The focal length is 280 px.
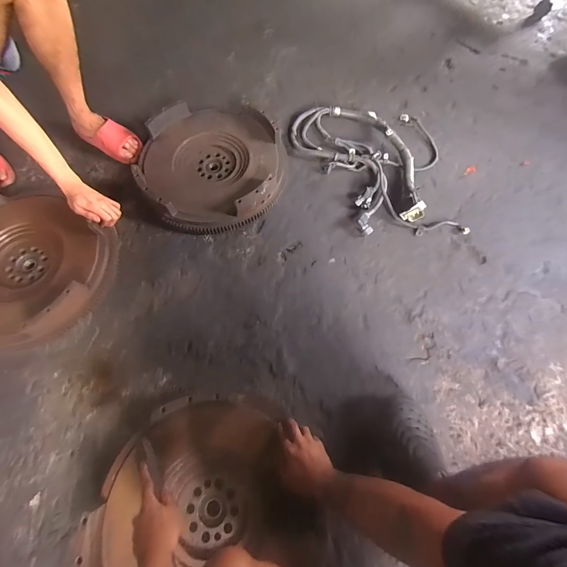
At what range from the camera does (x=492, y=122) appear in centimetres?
105.6

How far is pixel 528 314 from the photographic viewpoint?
0.79 metres

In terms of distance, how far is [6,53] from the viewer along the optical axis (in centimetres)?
80.6

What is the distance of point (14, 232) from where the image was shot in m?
0.85

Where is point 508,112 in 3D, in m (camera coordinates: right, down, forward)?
(0.867, -0.659, 1.082)

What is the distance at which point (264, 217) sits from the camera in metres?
0.91

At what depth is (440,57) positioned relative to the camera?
1.18 metres

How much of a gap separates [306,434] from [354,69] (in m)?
1.35

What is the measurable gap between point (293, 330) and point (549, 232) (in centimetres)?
83.6

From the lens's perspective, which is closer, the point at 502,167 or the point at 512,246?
the point at 512,246

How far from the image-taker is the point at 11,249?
0.84 m

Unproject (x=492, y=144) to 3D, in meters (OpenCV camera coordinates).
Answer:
(0.757, -0.501, 1.018)

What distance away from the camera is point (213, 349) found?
0.78 metres

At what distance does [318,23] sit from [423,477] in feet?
5.79

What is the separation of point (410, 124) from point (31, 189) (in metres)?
1.33

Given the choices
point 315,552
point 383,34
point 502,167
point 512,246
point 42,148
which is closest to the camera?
point 315,552

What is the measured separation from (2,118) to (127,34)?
1222 millimetres

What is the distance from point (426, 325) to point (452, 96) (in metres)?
0.92

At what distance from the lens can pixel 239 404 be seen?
25.53 inches

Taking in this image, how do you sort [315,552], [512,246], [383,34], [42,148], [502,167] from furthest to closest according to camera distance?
[383,34]
[502,167]
[512,246]
[42,148]
[315,552]

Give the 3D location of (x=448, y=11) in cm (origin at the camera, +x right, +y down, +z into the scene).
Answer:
(77.7, -128.6, 132.9)

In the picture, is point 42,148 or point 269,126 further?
point 269,126

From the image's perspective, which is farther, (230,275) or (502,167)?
(502,167)
